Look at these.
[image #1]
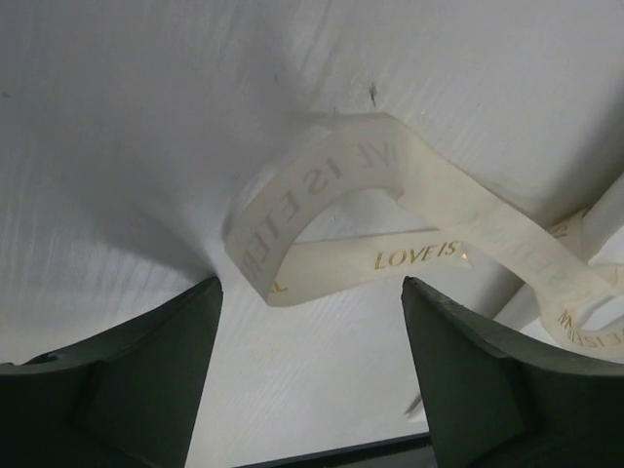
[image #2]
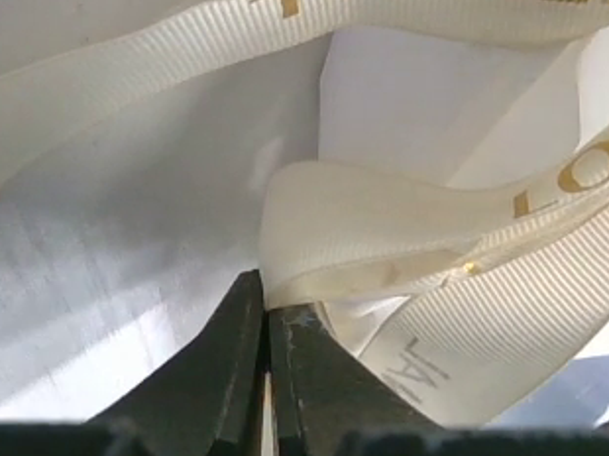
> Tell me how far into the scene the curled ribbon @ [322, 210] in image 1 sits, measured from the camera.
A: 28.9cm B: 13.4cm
B: 13.4cm
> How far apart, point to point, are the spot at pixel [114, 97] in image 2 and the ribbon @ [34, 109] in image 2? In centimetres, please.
1.1cm
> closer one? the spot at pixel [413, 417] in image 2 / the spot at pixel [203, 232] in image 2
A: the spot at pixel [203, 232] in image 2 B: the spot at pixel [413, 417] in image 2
B: the spot at pixel [413, 417] in image 2
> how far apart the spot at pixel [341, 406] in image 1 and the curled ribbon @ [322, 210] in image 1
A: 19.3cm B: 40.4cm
A: 19.3cm
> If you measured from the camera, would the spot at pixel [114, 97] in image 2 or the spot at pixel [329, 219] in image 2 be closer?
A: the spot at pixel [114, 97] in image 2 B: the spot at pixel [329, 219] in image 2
A: the spot at pixel [114, 97] in image 2
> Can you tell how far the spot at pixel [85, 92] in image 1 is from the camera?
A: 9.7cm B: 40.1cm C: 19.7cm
A: 9.7cm
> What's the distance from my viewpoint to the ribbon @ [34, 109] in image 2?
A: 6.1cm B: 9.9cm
B: 9.9cm
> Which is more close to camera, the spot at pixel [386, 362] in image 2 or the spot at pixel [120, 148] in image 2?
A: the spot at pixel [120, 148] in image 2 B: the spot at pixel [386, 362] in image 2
A: the spot at pixel [120, 148] in image 2
